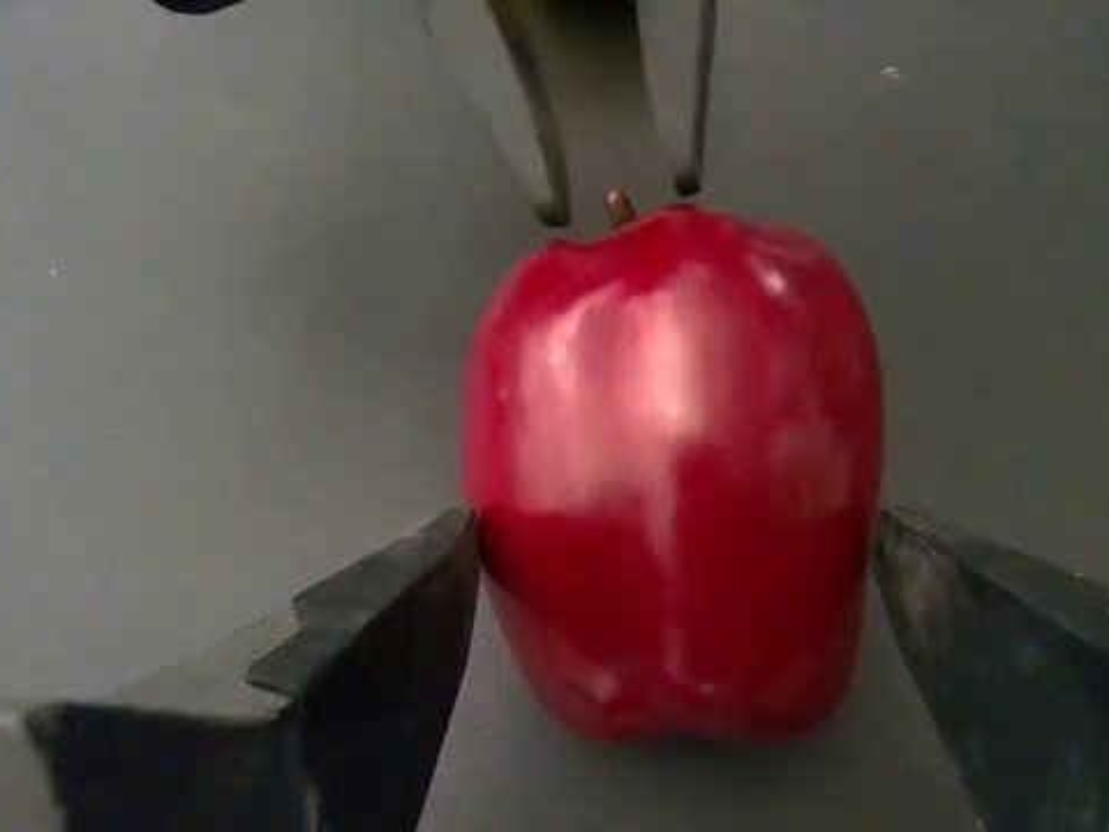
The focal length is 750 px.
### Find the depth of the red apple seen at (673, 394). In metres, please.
Roughly 0.096 metres from the viewpoint.

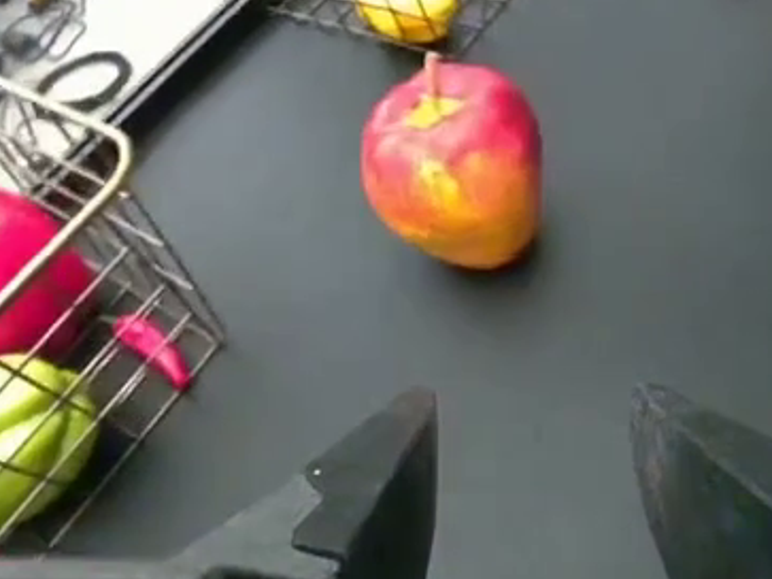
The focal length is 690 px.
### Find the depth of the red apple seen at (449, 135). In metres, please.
Roughly 0.264 metres from the viewpoint.

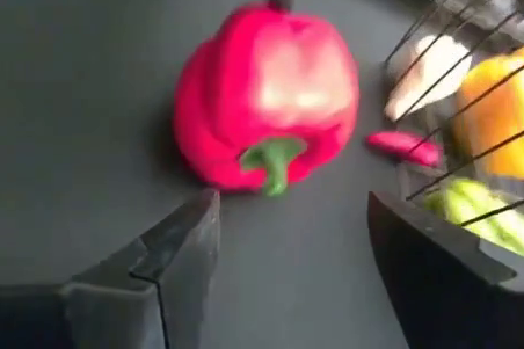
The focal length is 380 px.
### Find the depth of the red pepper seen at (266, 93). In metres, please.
Roughly 0.139 metres from the viewpoint.

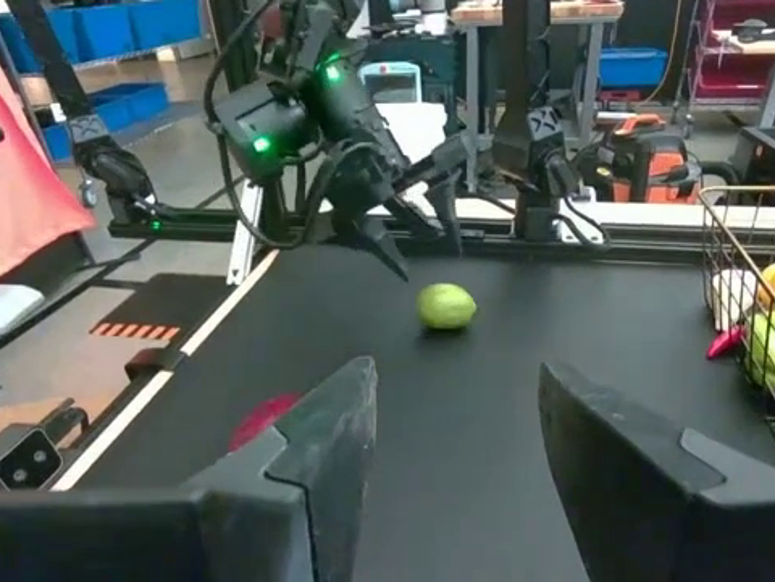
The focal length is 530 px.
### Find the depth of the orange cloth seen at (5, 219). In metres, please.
Roughly 2.258 metres from the viewpoint.

